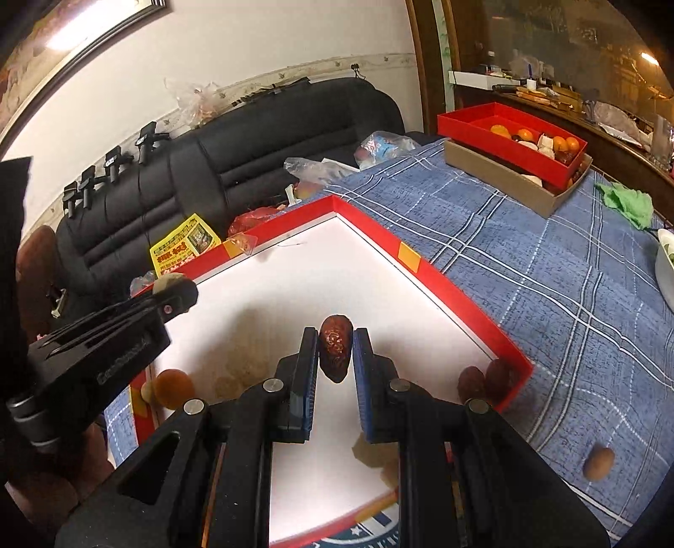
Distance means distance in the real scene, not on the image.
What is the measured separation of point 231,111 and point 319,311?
1.120m

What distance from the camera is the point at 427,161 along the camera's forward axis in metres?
0.378

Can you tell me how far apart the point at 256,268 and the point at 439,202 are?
0.766 ft

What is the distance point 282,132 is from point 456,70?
0.793 meters

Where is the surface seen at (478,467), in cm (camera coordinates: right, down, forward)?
(3.4, 4.6, 4.1)

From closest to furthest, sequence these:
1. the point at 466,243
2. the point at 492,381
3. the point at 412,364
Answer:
the point at 492,381
the point at 412,364
the point at 466,243

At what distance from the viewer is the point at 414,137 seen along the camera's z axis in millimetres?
1013

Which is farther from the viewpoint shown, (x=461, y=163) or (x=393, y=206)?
(x=461, y=163)

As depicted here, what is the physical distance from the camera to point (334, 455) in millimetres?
132

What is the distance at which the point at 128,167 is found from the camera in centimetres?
84.2

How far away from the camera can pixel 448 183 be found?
32.8 centimetres

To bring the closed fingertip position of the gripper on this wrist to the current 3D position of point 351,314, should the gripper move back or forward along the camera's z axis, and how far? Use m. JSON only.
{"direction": "forward", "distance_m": 0.074}

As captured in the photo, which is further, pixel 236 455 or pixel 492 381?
pixel 492 381

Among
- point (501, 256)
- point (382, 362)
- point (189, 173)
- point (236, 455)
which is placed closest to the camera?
point (236, 455)

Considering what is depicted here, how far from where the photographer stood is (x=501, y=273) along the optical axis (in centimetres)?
20.7

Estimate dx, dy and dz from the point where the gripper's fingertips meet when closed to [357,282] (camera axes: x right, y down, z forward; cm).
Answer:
(2.0, -3.0, 9.7)

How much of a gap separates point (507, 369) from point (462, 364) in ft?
0.112

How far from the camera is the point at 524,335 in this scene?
161mm

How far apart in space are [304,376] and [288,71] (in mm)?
1352

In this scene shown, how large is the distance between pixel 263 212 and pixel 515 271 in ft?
2.308

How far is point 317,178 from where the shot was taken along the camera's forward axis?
80.8 cm

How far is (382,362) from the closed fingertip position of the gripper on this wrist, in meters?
0.045

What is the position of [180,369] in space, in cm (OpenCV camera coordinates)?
(-13.3, 8.2, 18.6)

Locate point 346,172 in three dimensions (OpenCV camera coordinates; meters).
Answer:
(0.045, -0.346, 0.830)

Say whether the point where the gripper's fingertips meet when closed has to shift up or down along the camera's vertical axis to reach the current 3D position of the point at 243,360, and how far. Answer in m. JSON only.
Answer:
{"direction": "down", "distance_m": 0.030}

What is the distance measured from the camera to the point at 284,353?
187mm

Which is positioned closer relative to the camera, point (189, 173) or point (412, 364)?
point (412, 364)
